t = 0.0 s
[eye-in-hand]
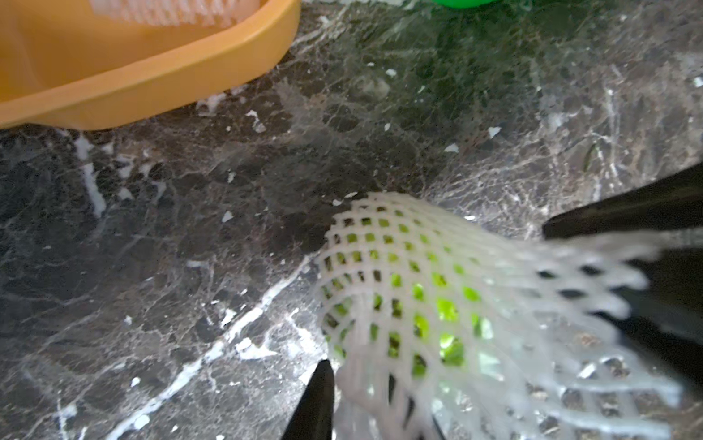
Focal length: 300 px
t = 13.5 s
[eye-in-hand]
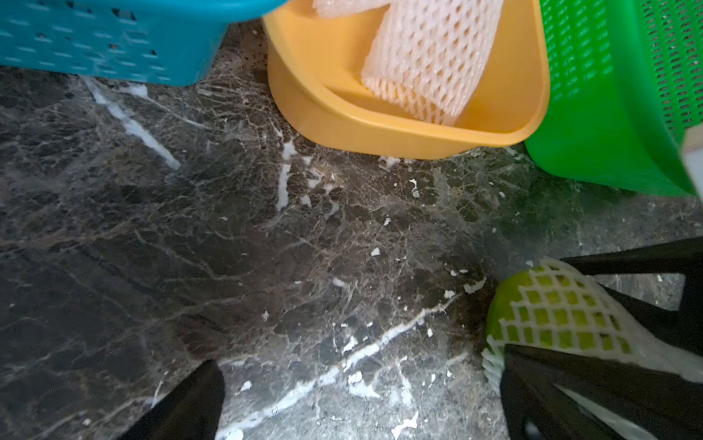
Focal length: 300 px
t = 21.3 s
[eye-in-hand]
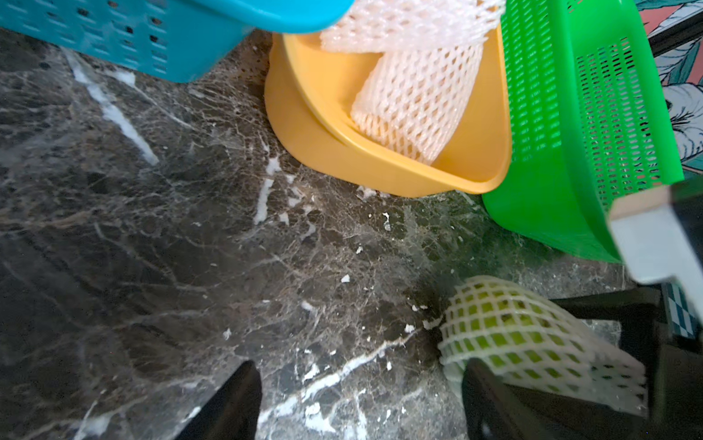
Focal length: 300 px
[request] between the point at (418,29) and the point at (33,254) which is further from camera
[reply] The point at (418,29) is deeper.
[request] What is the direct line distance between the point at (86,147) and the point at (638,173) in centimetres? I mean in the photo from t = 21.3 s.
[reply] Best guess: 51.2 cm.
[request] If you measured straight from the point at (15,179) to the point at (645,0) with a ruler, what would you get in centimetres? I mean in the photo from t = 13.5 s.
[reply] Estimated: 57.6 cm.
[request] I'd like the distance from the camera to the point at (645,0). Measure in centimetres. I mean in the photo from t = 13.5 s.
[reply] About 33.3 cm from the camera.
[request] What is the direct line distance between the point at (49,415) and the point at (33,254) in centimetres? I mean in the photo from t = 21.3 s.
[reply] Estimated: 5.6 cm.
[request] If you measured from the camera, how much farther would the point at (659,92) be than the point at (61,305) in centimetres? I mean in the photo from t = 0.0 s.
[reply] I'd say 2.6 cm.
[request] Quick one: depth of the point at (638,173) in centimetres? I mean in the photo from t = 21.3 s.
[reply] Looks like 35.2 cm.
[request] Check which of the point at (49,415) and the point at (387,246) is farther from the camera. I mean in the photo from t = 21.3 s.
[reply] The point at (387,246) sits farther back.
